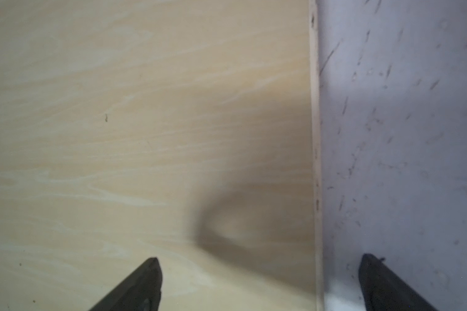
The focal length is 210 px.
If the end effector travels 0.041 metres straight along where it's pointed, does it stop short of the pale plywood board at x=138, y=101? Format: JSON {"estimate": true}
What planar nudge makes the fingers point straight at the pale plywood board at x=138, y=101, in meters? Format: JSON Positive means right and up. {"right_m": -0.071, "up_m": 0.056}
